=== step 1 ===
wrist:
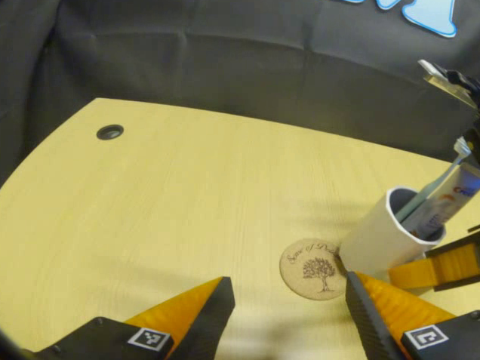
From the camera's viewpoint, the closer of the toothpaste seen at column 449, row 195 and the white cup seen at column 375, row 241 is the toothpaste.
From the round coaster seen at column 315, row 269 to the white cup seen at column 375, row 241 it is 11 centimetres.
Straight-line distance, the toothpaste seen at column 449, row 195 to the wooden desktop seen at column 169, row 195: 39 centimetres.
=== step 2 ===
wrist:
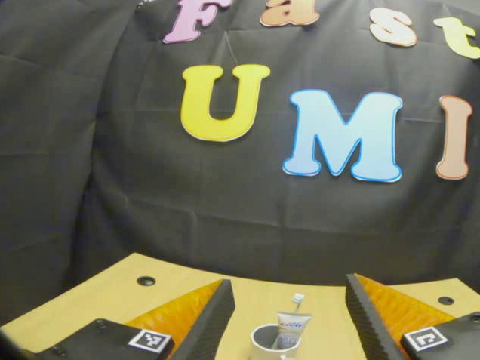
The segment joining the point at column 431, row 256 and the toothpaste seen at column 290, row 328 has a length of 75 centimetres.
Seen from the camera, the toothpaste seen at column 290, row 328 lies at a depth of 32 centimetres.
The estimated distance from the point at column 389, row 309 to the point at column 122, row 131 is 111 centimetres.
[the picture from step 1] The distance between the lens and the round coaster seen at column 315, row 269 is 30 centimetres.
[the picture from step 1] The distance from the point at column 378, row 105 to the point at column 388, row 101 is 4 centimetres.
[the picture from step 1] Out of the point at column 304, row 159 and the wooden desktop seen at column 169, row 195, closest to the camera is the wooden desktop seen at column 169, row 195.
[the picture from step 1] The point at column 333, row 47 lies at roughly 53 centimetres from the camera.
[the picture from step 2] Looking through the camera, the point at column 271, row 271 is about 87 centimetres away.
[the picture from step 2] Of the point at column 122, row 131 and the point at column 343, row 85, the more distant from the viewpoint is the point at column 122, row 131.
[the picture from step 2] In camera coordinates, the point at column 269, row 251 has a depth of 87 centimetres.
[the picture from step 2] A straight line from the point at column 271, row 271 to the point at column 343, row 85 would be 85 centimetres long.
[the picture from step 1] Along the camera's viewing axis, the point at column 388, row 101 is 59 centimetres out.
